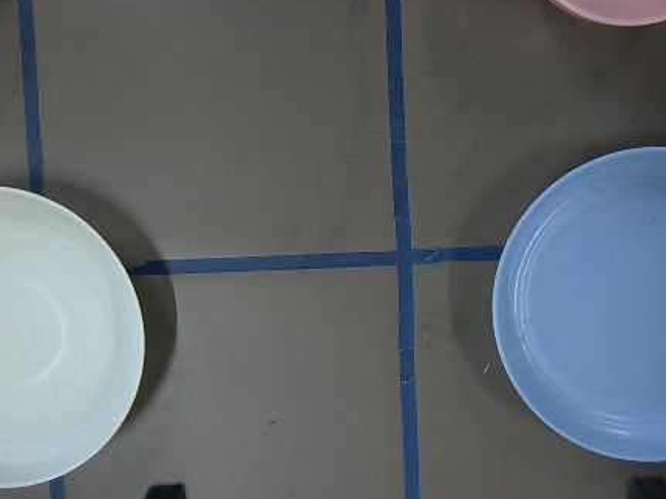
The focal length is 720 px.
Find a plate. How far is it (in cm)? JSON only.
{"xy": [652, 285], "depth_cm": 47.3}
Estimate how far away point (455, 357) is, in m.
0.486
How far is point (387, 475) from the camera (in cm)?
49.3
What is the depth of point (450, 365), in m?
0.487
